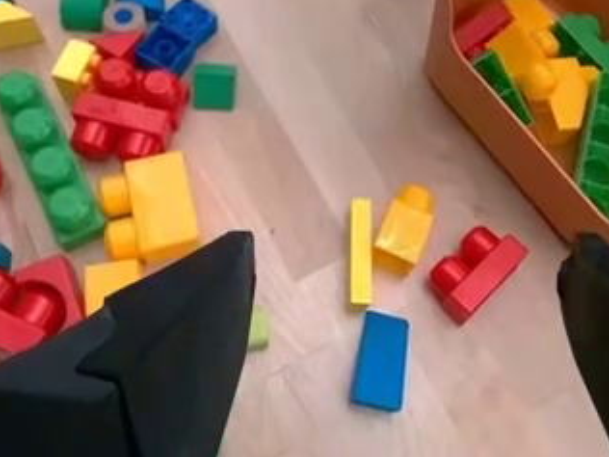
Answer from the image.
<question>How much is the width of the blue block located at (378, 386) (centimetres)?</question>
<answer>3.1 cm</answer>
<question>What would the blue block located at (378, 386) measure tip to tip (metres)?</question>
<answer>0.057 m</answer>
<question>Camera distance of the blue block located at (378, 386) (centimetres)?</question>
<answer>38.0 cm</answer>
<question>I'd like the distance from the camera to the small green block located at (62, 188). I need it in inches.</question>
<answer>15.6 in</answer>
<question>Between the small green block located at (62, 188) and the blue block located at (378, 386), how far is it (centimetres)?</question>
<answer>23.5 cm</answer>
